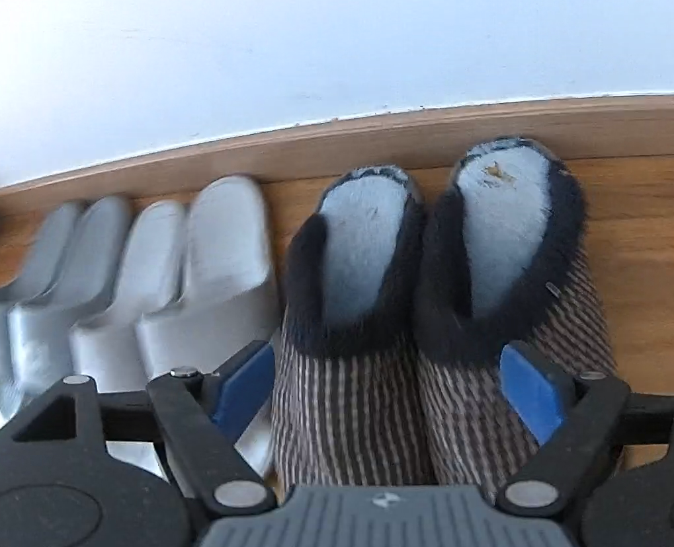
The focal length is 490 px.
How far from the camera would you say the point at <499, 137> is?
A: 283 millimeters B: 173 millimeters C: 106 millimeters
A: 283 millimeters
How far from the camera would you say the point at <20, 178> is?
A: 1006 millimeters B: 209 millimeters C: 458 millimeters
C: 458 millimeters
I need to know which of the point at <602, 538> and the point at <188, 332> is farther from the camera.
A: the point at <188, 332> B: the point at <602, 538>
A: the point at <188, 332>
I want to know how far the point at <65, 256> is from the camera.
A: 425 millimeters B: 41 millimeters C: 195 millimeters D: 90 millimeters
A: 425 millimeters
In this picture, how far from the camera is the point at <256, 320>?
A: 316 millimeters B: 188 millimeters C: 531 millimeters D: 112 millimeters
A: 316 millimeters
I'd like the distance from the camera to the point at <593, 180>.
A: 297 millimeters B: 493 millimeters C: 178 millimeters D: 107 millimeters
A: 297 millimeters
